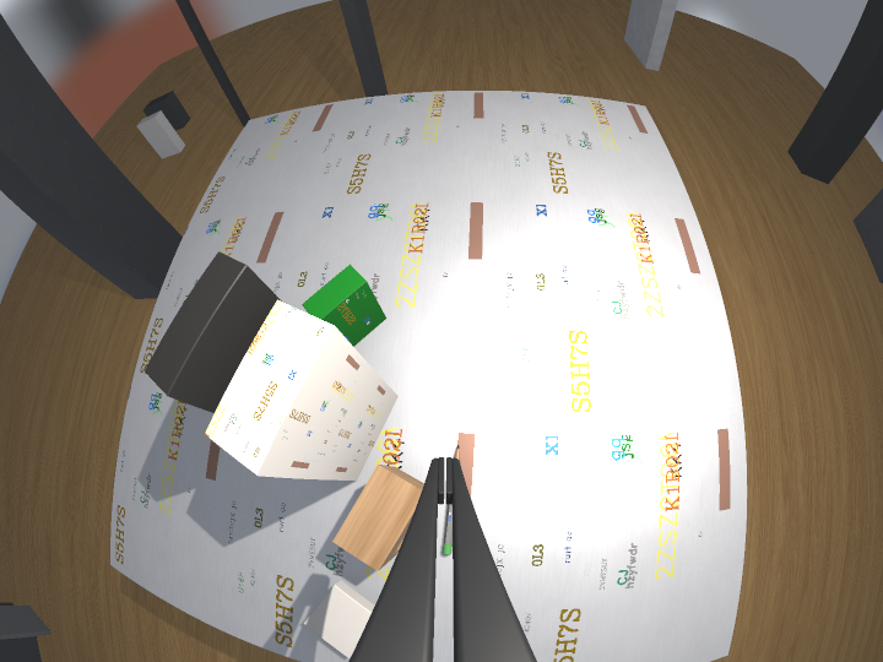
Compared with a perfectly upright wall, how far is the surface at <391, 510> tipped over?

90 degrees

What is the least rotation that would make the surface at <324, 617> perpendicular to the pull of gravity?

0 degrees

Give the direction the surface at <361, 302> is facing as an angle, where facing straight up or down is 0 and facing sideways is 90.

90 degrees

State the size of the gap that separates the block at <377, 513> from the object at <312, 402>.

3cm

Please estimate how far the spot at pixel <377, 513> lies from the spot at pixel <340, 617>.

14cm

